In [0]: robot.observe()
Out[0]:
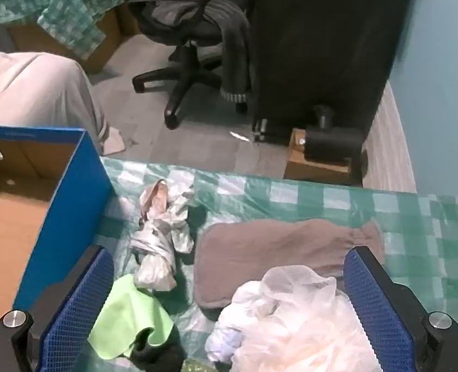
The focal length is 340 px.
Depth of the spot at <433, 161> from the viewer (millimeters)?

approximately 673 millimeters

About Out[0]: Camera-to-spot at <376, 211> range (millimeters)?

approximately 405 millimeters

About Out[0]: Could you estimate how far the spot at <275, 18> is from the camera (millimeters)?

approximately 919 millimeters

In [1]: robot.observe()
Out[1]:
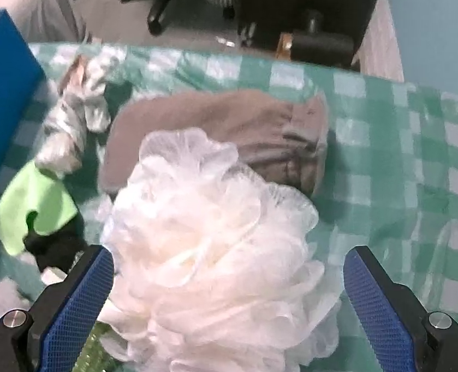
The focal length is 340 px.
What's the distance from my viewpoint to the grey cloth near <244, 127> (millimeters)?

approximately 270 millimeters

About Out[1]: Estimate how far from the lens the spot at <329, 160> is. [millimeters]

approximately 301 millimeters

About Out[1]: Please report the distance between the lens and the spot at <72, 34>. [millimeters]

approximately 1148 millimeters

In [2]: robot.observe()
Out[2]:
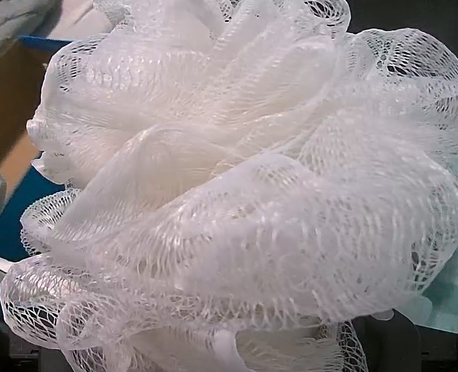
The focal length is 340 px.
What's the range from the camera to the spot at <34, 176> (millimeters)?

approximately 253 millimeters

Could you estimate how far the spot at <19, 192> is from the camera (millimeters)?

approximately 243 millimeters

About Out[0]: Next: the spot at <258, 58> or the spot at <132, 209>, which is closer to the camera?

the spot at <132, 209>

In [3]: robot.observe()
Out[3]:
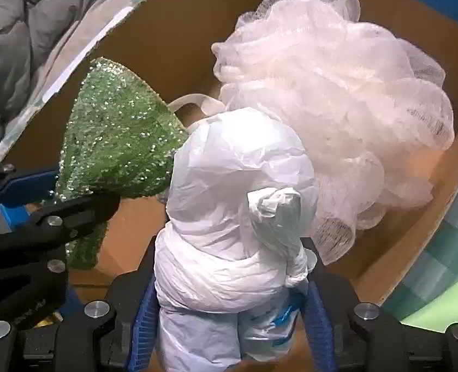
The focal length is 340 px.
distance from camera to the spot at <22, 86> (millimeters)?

approximately 675 millimeters

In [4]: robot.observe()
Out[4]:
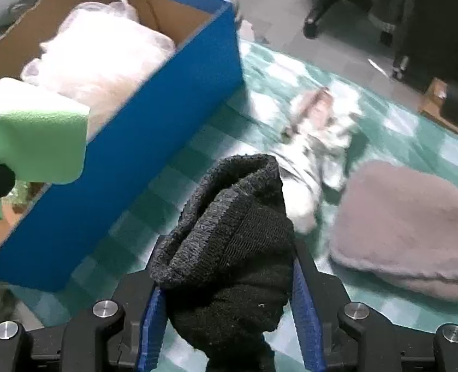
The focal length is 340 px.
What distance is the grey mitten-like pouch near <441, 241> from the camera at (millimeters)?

approximately 235 millimeters

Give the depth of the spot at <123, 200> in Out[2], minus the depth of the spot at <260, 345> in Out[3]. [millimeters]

-25 millimeters

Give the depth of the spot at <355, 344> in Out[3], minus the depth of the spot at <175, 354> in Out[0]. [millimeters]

-221 millimeters

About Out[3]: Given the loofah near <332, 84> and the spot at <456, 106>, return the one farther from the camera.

the spot at <456, 106>

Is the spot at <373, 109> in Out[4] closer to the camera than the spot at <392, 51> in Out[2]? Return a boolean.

false

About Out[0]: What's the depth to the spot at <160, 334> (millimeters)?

approximately 290 millimeters

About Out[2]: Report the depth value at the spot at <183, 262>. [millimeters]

approximately 61 millimeters

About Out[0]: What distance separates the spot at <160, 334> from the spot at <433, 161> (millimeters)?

approximately 685 millimeters

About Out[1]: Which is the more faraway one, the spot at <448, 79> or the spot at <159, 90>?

the spot at <448, 79>

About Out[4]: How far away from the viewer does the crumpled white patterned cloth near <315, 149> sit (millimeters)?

approximately 272 millimeters

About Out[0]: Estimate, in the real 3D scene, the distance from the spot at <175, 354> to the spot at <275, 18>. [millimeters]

approximately 933 millimeters

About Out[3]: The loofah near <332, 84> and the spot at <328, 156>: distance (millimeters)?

approximately 34 millimeters

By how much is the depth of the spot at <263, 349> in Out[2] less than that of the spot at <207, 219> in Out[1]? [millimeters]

106 millimeters

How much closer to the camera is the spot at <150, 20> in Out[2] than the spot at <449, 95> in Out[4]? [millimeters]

806 millimeters

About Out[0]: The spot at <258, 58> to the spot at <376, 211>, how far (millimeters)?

approximately 800 millimeters

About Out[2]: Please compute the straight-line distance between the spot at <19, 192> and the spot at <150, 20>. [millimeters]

approximately 230 millimeters

